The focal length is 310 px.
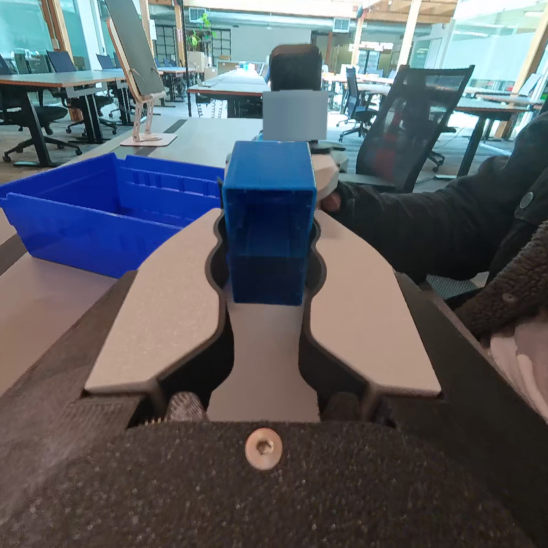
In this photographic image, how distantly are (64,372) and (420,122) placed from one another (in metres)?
1.22

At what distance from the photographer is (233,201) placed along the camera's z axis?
107 mm

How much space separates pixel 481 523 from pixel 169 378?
0.06 metres

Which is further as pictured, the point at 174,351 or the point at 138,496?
the point at 174,351

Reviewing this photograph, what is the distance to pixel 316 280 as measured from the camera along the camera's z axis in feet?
0.32

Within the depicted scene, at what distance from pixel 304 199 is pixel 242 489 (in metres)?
0.08

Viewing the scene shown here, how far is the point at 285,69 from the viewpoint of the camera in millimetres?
242

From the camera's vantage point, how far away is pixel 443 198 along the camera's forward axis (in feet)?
1.32

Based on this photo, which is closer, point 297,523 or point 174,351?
point 297,523

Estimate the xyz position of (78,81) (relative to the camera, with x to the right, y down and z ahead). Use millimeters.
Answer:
(-1810, -1793, 2581)

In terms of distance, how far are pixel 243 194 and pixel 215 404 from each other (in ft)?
0.71

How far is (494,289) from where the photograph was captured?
320 millimetres

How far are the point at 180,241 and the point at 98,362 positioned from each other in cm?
4.7

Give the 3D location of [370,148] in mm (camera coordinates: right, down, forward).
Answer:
(418, -556, 1274)

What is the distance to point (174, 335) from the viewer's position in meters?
0.07

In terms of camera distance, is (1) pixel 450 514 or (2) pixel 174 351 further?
(2) pixel 174 351

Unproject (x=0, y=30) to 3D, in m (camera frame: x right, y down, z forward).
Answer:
(-4.436, -3.961, 4.417)

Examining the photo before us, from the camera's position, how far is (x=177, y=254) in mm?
98

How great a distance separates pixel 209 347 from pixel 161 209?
527mm

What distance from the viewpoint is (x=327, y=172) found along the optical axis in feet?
0.63

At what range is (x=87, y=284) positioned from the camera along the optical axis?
0.39m
